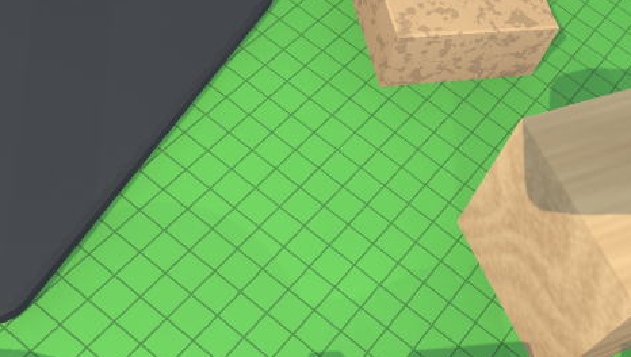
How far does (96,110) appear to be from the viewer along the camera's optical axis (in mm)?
262

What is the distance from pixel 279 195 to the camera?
26.6 centimetres

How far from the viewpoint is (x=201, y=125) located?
0.28 metres

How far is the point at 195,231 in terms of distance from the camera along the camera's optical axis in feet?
0.83

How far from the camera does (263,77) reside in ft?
0.95

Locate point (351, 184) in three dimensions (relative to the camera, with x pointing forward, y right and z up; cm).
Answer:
(27.2, 1.2, -0.2)

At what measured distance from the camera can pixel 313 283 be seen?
0.25m

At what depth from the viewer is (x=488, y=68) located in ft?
0.98

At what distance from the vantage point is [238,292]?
24.6 cm
